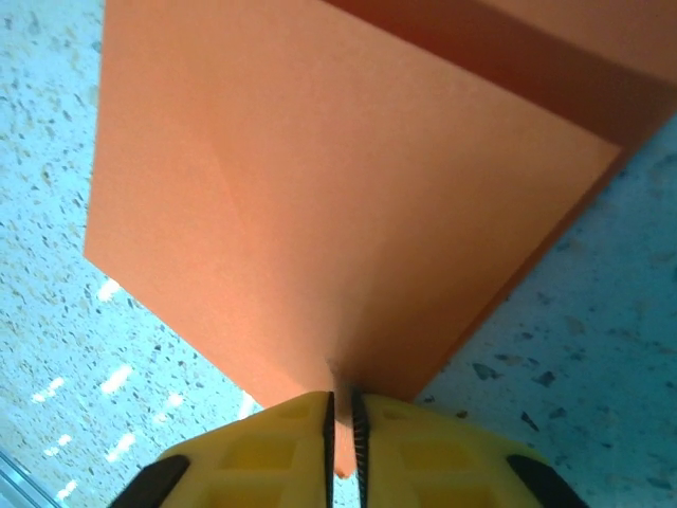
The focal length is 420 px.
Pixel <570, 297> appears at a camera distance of 6.3 centimeters.
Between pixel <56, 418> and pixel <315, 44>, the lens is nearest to pixel <315, 44>.
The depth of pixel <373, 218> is 7.2 centimeters.
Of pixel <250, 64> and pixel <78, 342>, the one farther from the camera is pixel <78, 342>.
